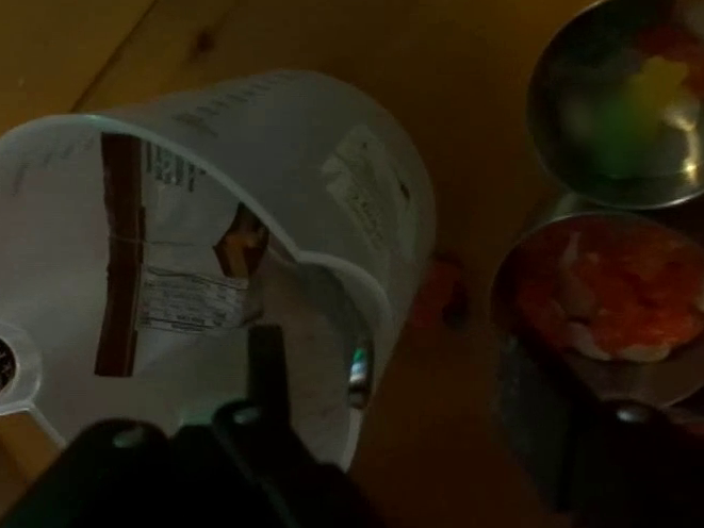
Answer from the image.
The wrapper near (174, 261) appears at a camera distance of 26.1 centimetres.
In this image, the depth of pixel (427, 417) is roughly 34.8 centimetres.
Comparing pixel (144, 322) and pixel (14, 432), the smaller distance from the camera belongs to pixel (144, 322).
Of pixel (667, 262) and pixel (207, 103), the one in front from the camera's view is pixel (207, 103).
